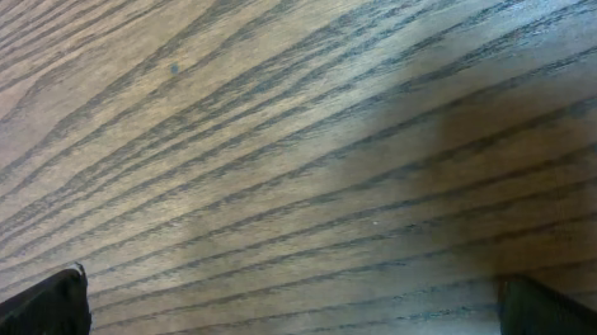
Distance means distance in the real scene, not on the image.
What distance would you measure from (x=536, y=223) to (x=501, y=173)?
1.4cm

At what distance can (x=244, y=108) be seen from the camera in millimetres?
122

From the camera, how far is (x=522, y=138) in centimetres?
9.2

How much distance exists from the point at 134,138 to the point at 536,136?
0.122 meters

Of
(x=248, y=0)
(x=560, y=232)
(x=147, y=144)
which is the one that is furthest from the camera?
(x=147, y=144)

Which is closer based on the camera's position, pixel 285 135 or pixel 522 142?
pixel 522 142

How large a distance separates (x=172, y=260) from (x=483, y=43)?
11.7 centimetres

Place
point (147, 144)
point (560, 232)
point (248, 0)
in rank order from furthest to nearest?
point (147, 144)
point (248, 0)
point (560, 232)

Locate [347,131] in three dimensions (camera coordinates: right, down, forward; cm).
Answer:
(1.3, -1.0, 10.9)

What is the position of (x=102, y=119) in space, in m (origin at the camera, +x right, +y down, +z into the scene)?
(-0.070, -0.017, 0.147)

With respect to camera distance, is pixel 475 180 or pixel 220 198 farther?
pixel 220 198

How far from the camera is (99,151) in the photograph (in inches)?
5.91

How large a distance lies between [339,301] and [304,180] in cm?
3.6

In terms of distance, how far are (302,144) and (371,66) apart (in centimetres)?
2.8

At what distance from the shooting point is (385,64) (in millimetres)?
102

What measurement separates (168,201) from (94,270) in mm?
50

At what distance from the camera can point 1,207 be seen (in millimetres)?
181

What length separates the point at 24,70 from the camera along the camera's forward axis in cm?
16.1

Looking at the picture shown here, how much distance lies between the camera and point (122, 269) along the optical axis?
0.155 metres

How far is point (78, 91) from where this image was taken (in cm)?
15.0

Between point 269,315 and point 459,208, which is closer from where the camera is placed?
point 459,208

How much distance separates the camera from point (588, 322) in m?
0.071

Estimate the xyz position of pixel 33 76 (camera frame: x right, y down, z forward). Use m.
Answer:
(-0.103, -0.035, 0.160)
